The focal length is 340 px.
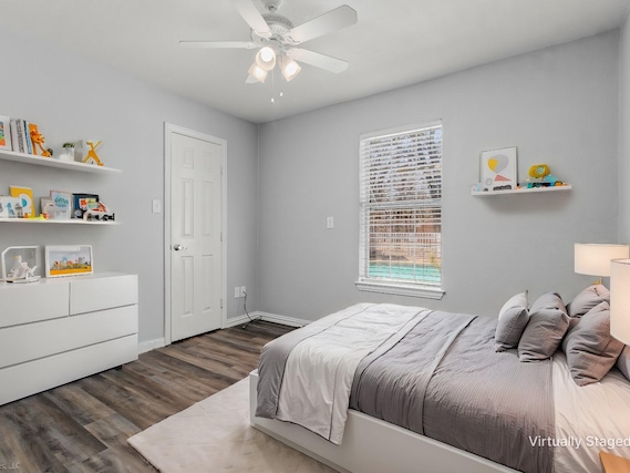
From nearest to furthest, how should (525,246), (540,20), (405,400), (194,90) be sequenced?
(405,400)
(540,20)
(525,246)
(194,90)

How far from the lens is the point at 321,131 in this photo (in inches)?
160

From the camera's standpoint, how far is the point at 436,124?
335 centimetres

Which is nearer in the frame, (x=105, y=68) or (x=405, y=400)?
(x=405, y=400)

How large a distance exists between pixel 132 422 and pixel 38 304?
108 cm

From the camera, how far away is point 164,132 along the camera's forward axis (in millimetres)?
3448

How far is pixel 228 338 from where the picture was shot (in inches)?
147

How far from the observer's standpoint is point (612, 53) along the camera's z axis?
103 inches

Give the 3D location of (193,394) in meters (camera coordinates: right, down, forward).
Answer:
(-0.88, 1.14, 2.43)

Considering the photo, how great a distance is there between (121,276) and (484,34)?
3.46m

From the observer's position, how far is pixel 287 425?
6.05 feet

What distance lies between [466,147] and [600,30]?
1.16 m

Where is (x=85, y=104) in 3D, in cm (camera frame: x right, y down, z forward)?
(-199, -114, 286)

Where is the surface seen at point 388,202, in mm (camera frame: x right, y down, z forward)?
(773, -367, 3682)

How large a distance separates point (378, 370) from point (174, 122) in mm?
3212

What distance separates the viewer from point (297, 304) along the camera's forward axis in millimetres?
4283

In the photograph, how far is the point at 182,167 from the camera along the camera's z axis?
3643mm

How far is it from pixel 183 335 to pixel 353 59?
3198 mm

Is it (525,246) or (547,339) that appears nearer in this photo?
(547,339)

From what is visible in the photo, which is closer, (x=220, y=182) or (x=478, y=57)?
(x=478, y=57)

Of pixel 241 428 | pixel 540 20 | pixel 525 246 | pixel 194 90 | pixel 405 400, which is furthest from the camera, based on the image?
pixel 194 90

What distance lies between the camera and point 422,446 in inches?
56.5

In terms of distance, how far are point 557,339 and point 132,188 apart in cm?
343
